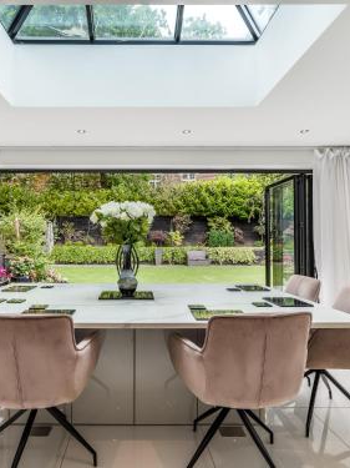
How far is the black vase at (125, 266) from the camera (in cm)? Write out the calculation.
Opposite edges: (127, 243), (127, 297)
Real size ≈ 38.2 cm
Size in the image = 297 - 243 = 54 px
Focal length ≈ 380 px
Depth = focal length · real size / size in the image = 380 · 38.2 / 54 = 268.8 cm
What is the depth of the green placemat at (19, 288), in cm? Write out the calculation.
Opposite edges: (3, 288), (34, 288)
Real size ≈ 24.8 cm
Size in the image = 34 - 3 = 31 px
Depth = focal length · real size / size in the image = 380 · 24.8 / 31 = 304.0 cm
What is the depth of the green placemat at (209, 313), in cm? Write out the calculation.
Opposite edges: (190, 311), (242, 313)
Real size ≈ 28.7 cm
Size in the image = √((242 - 190)² + (313 - 311)²) = 52 px
Depth = focal length · real size / size in the image = 380 · 28.7 / 52 = 209.7 cm
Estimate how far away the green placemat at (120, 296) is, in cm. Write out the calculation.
Opposite edges: (99, 295), (153, 295)
Real size ≈ 37.9 cm
Size in the image = 153 - 99 = 54 px
Depth = focal length · real size / size in the image = 380 · 37.9 / 54 = 266.7 cm
